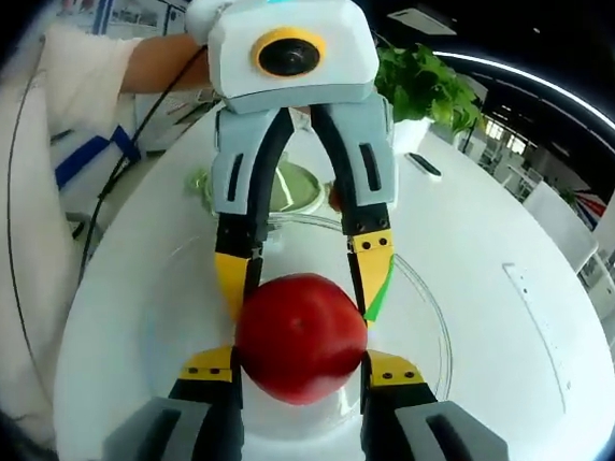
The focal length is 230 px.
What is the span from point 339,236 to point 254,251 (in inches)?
5.75

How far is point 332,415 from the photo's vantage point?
0.114 meters

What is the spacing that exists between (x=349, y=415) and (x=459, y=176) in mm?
698

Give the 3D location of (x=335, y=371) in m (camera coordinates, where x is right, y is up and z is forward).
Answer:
(0.013, -0.062, 0.087)

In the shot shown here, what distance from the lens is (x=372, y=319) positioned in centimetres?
11.8

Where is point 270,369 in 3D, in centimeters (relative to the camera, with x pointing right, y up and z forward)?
(-1.6, -5.9, 8.4)

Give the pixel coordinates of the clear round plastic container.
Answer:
[428,301]

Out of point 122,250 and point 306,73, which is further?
point 122,250

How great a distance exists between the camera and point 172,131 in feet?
7.056

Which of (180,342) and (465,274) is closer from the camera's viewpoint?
(180,342)

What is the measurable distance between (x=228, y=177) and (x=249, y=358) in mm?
93

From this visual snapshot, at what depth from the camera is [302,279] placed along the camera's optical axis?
10.9 centimetres

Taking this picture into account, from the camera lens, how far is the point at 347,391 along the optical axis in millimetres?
128

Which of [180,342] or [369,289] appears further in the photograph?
[180,342]

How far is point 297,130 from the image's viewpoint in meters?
0.547

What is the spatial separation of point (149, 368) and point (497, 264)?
456mm

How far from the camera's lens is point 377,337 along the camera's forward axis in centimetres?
16.5

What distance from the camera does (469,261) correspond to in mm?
264
